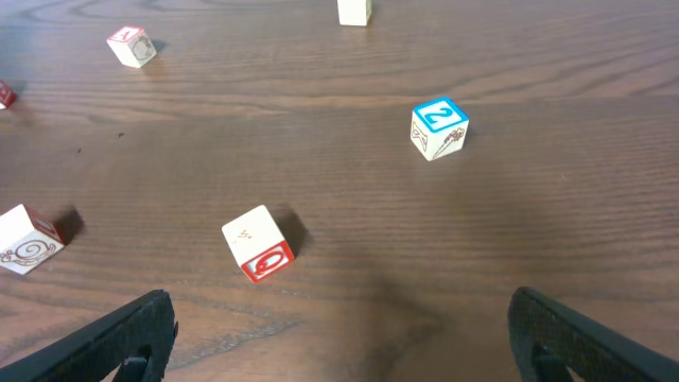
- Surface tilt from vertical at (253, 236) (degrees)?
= 89
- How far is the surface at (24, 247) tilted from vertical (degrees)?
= 2
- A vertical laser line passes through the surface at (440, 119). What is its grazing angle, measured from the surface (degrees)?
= 89
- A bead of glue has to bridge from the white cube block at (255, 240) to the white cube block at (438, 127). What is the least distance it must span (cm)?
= 11.6
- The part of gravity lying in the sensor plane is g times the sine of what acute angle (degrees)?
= 36
